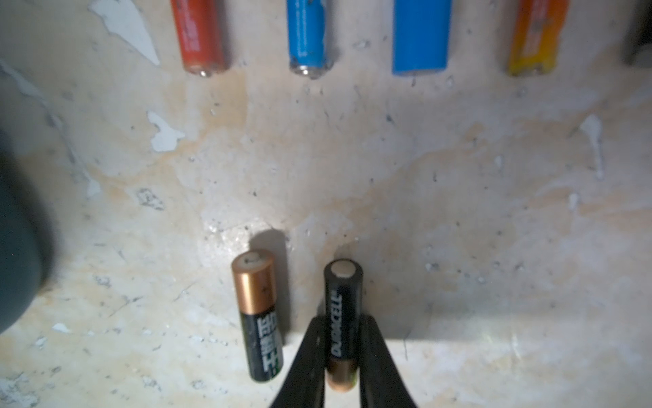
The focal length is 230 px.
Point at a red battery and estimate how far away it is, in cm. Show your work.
Pixel: (201, 35)
Edges: (178, 40), (220, 32)
Size in pixels = √((220 − 178)² + (40 − 32)²) = 43 px
Actual size ≈ 1.0 cm
Depth = focal length × actual size ÷ size in pixels = 230 × 1.0 ÷ 43 = 5.3 cm
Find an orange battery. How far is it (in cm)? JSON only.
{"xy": [536, 35], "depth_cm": 5.6}
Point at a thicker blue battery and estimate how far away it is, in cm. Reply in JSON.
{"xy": [421, 35], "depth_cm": 5.4}
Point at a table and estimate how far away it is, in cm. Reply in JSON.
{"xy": [458, 211], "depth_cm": 7.9}
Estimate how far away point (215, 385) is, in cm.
10.9
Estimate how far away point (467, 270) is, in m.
0.085
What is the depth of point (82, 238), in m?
0.087
